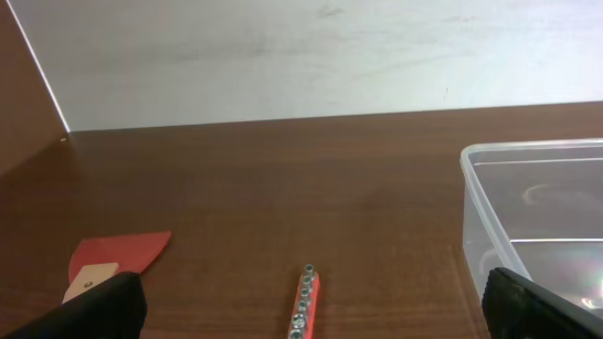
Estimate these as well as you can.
farther from camera (the spot at pixel (x=349, y=110) vs the spot at pixel (x=182, y=169)) ... the spot at pixel (x=349, y=110)
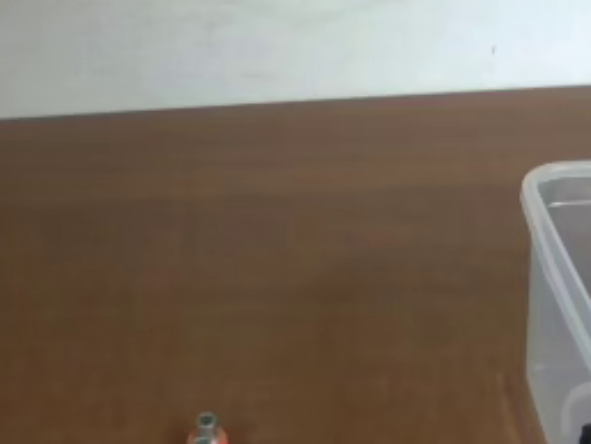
farther from camera (the spot at pixel (x=169, y=231) vs the spot at pixel (x=357, y=295)) ... the spot at pixel (x=169, y=231)
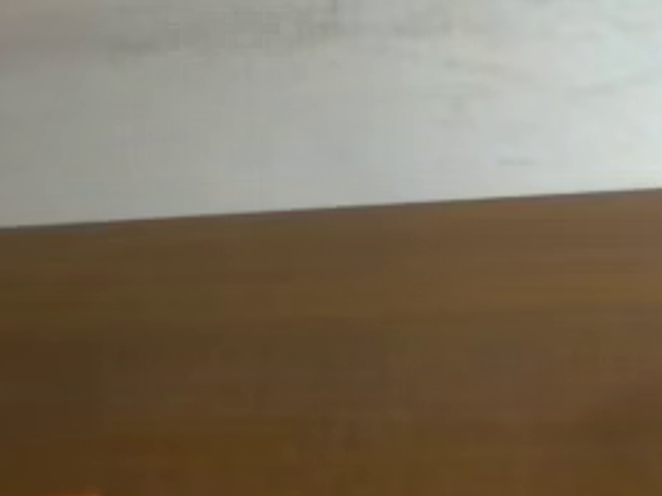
farther from camera (the spot at pixel (x=460, y=480) vs the spot at pixel (x=503, y=220)) ... the spot at pixel (x=503, y=220)
